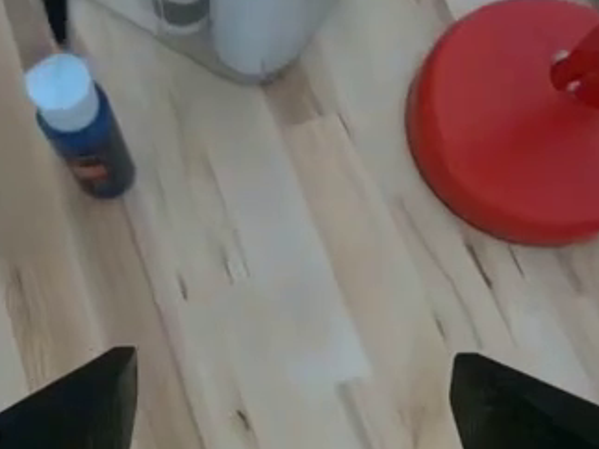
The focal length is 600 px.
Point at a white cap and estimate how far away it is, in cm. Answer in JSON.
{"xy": [62, 89], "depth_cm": 25.0}
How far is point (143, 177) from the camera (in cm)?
34.7
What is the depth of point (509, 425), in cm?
8.7
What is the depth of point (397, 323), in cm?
33.0
